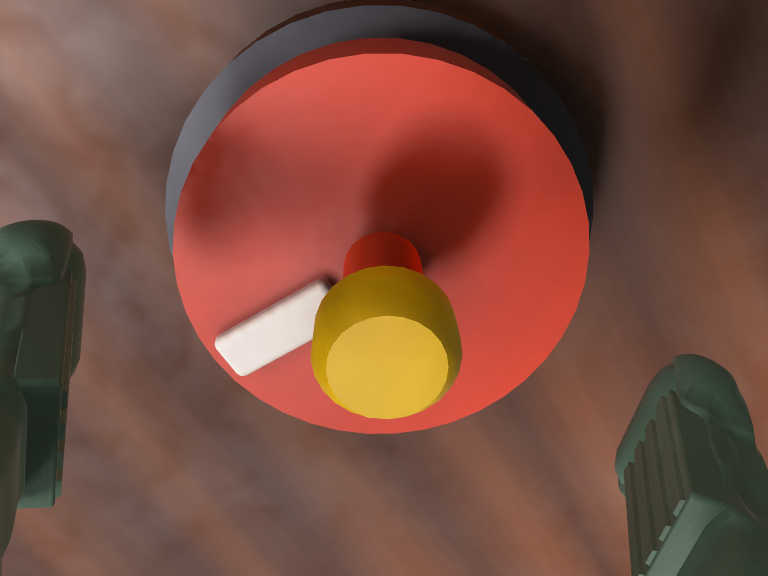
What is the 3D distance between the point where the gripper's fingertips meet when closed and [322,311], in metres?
0.012

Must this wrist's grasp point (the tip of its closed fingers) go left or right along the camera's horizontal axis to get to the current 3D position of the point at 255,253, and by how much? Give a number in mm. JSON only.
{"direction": "left", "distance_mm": 27}

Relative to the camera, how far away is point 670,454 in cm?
11.5

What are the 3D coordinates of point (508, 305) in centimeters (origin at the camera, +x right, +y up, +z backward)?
(3.0, -0.4, -17.5)

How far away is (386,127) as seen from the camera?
155mm

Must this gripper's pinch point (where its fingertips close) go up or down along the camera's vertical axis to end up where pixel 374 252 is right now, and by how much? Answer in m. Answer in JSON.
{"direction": "up", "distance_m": 0.020}

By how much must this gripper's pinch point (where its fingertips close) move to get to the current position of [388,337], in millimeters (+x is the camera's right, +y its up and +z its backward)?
(3, 4, 6)

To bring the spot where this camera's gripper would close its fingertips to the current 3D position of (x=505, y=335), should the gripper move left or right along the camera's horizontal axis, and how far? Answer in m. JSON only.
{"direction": "right", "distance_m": 0.032}

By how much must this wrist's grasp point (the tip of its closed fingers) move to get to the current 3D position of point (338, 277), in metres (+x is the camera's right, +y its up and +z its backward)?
(-0.008, 0.015, -0.036)

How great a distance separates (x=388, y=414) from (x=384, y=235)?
0.045 metres

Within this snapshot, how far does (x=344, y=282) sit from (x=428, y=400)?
0.027 meters

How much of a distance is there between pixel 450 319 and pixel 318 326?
2.4 centimetres

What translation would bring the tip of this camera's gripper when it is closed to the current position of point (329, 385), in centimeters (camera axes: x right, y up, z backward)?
(-0.8, -0.5, 0.2)

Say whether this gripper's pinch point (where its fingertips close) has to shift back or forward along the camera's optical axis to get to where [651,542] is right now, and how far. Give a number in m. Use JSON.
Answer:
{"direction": "back", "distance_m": 0.025}

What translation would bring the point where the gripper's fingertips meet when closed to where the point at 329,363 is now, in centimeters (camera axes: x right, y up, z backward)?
(-0.8, -0.1, 0.4)

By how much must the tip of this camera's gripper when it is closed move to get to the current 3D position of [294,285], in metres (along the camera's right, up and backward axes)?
(-0.019, 0.013, -0.036)

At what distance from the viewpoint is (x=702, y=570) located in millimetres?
101

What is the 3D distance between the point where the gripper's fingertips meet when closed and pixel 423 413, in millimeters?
59

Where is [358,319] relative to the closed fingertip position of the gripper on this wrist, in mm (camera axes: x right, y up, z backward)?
(-2, 7, 8)

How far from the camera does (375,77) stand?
0.151 meters
